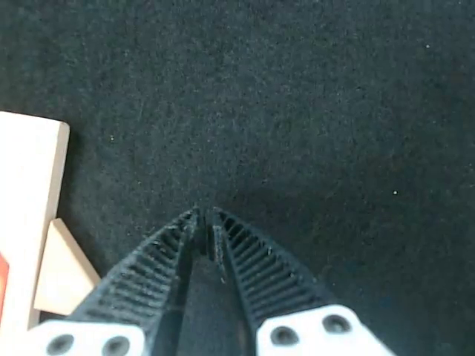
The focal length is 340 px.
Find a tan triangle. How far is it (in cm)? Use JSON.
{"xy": [63, 271], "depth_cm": 13.2}
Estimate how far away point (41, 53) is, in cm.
13.8
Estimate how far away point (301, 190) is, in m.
0.139
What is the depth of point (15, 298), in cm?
13.2
